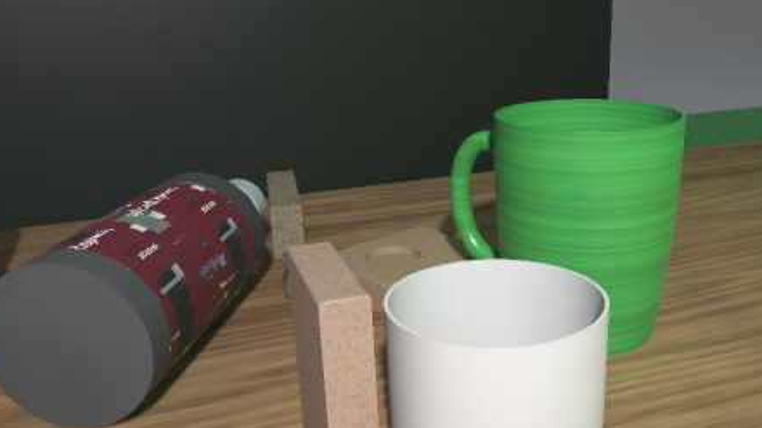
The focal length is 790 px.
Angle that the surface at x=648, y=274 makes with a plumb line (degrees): 6
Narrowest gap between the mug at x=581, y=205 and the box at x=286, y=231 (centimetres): 11
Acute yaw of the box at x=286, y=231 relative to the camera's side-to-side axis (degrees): 81
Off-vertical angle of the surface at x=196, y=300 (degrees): 3
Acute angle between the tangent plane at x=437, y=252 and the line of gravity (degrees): 90
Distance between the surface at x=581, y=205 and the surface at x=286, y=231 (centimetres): 21
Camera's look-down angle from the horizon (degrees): 17
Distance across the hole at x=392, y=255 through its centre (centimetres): 3
